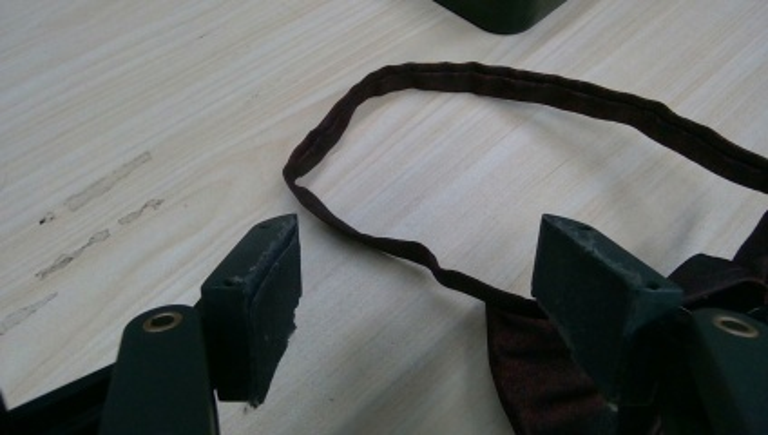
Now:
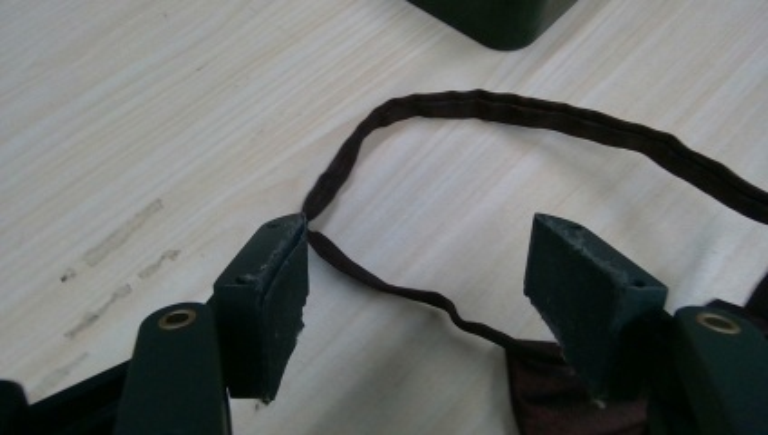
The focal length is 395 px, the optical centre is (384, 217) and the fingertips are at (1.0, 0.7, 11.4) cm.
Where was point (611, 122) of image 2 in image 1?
[601, 92]
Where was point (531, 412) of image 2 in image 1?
[508, 365]
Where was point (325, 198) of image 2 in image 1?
[313, 156]
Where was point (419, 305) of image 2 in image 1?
[402, 262]
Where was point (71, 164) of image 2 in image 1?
[65, 115]
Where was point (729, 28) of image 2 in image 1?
[721, 24]
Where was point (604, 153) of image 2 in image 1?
[595, 129]
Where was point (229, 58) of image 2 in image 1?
[232, 28]
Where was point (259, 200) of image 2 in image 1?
[248, 157]
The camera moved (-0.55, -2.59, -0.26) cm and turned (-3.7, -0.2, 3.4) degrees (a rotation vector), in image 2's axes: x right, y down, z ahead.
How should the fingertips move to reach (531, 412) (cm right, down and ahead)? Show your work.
In image 1: (508, 365)
Lens distortion: small
Without the rotation = (508, 365) rotated by (3.7, 0.2, -3.4) degrees = (515, 329)
Parallax in y = 329 - 412 = -83 px
Pixels from centre = 329 - 217 = 112 px
Depth = (focal length * move down - pixels from centre * move ahead) / parallax = (395 * (-2.59) - 112 * (-0.26)) / (-83) = (-1023.05 - (-29.12)) / (-83) = -993.93 / (-83) = 12.0 cm
Right of the camera = (x - centre x) * depth / focal length = (531 - 384) * 12.0 / 395 = 4.5 cm
Down from the camera = (y - centre y) * depth / focal length = (412 - 217) * 12.0 / 395 = 5.9 cm
Offset = (right, down, depth) - fingertips = (4.5, 5.9, 12.0) - (1.0, 0.7, 11.4) = (3.5, 5.2, 0.6) cm
If I closed now, would that point be between the fingertips? no
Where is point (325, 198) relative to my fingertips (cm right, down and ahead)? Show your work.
In image 1: (313, 156)
Lens distortion: small
Without the rotation = (313, 156) rotated by (3.7, 0.2, -3.4) degrees = (309, 134)
Parallax in y = 134 - 198 = -64 px
Pixels from centre = 134 - 217 = -83 px
Depth = (focal length * move down - pixels from centre * move ahead) / parallax = (395 * (-2.59) - (-83) * (-0.26)) / (-64) = (-1023.05 - 21.58) / (-64) = -1044.63 / (-64) = 16.3 cm
Right of the camera = (x - centre x) * depth / focal length = (325 - 384) * 16.3 / 395 = -2.4 cm
Down from the camera = (y - centre y) * depth / focal length = (198 - 217) * 16.3 / 395 = -0.8 cm
Offset = (right, down, depth) - fingertips = (-2.4, -0.8, 16.3) - (1.0, 0.7, 11.4) = (-3.4, -1.5, 4.9) cm
If I closed now, would that point be between the fingertips? no
